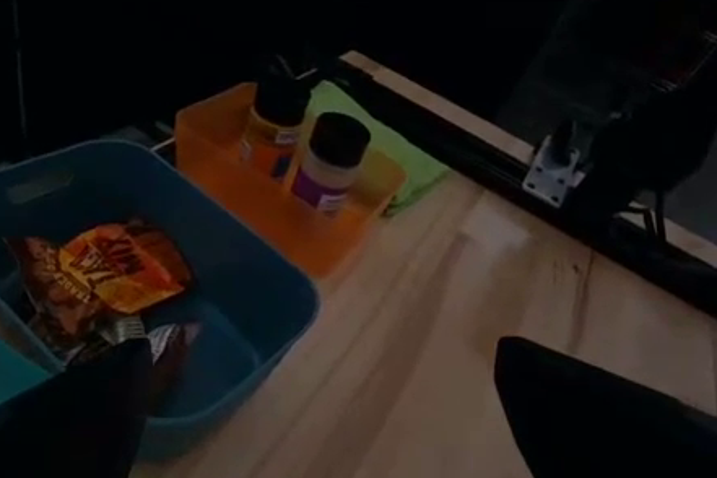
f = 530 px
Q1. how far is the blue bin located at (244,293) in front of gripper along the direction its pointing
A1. Roughly 24.7 centimetres.

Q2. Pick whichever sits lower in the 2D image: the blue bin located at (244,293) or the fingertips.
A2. The fingertips.

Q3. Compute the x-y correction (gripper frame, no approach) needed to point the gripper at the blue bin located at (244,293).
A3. Left 3.7 centimetres; down 8.4 centimetres.

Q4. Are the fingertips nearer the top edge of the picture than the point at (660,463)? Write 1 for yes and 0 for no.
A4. 1.

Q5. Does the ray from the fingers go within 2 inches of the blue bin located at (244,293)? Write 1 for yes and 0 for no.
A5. 0

